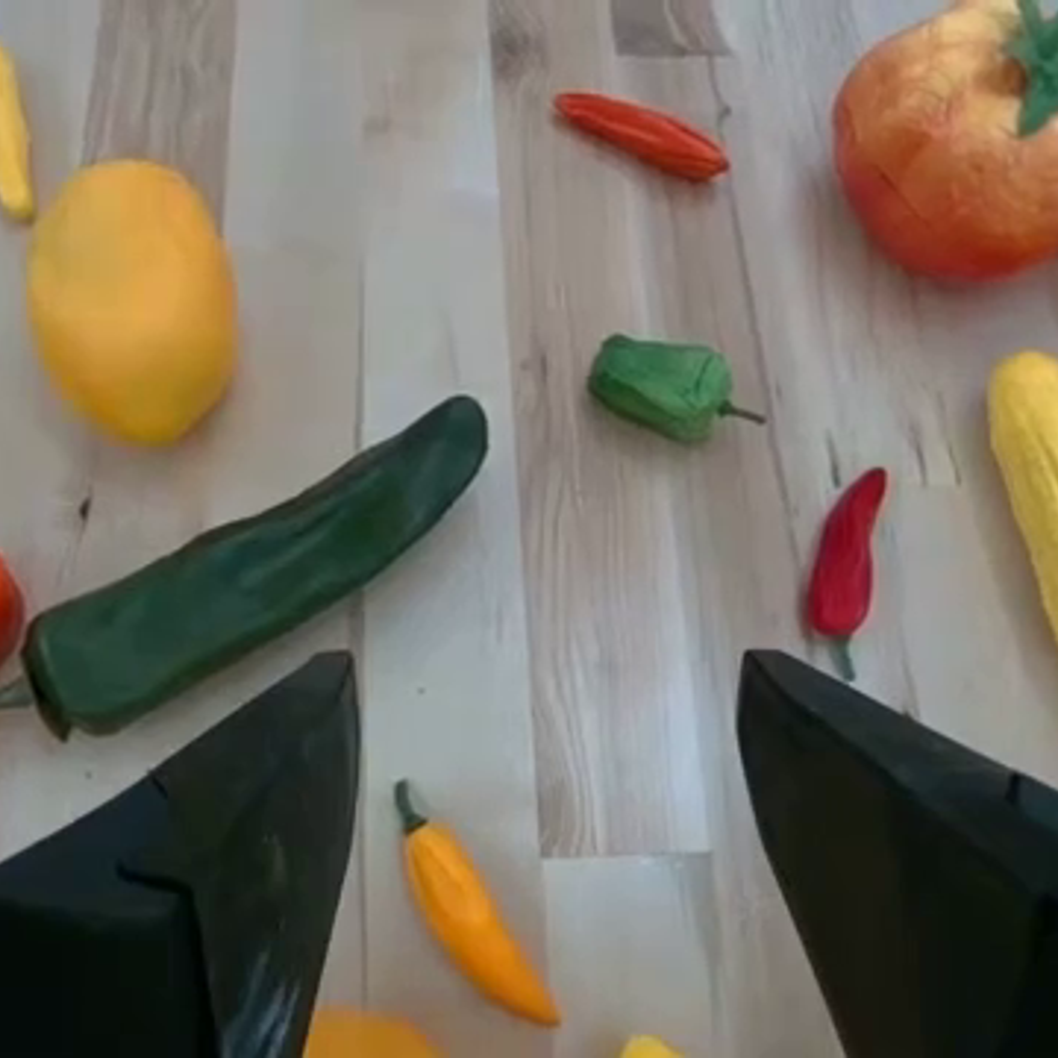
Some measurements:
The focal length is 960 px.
Give me a length estimate for the cucumber. (Unit: inches)
5 in
How much is the width of the cucumber (inches)?
1 in
What is the depth value of the cucumber (inches)?
9 in
How far is it from the orange chili @ [471, 909] over to the cucumber @ [251, 568] (inches)?
4 in
